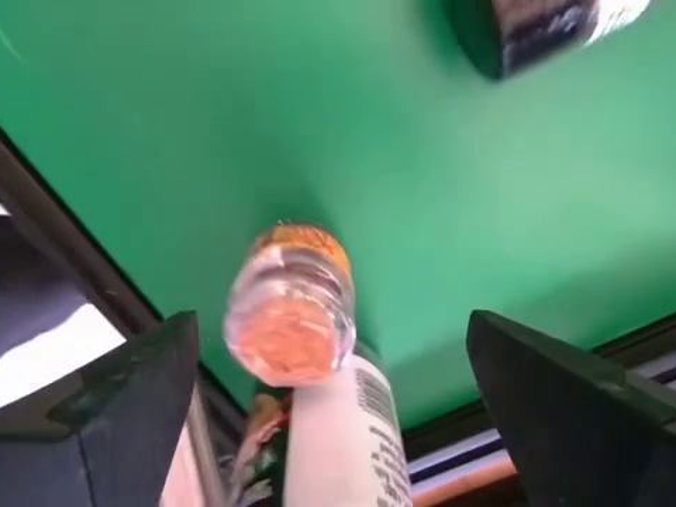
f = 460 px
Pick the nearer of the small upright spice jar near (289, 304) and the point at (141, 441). point at (141, 441)
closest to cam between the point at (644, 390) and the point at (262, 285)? point at (644, 390)
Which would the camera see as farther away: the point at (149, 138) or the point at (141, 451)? point at (149, 138)
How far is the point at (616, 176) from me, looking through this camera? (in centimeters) 17.1
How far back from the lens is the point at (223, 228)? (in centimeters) 18.2
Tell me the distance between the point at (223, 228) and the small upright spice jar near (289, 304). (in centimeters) 6.3
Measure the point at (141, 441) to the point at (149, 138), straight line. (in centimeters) 13.4
